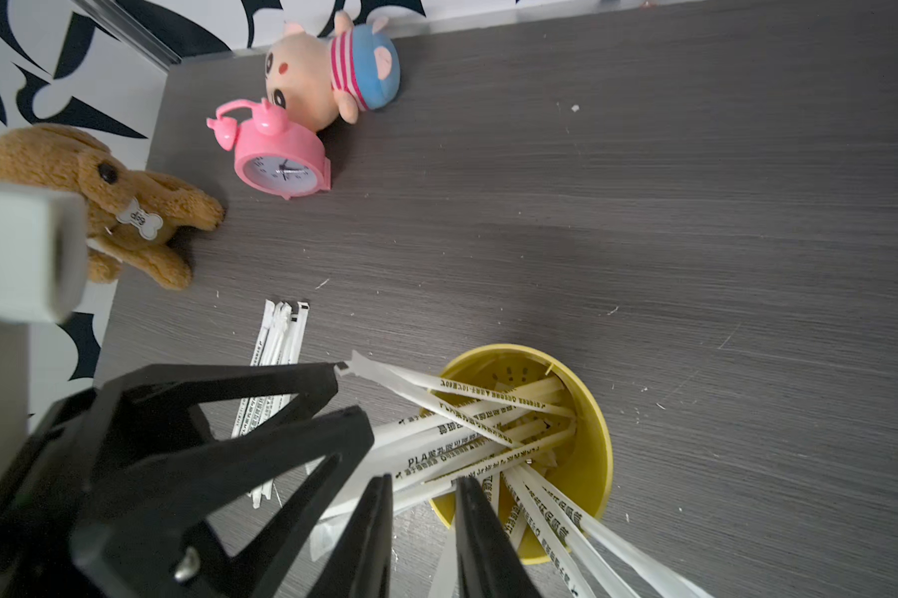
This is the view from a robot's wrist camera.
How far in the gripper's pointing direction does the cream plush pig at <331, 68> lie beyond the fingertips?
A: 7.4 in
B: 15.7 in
B
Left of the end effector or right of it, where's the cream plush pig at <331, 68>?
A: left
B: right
A
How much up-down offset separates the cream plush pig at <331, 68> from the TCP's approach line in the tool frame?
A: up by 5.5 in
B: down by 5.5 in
A
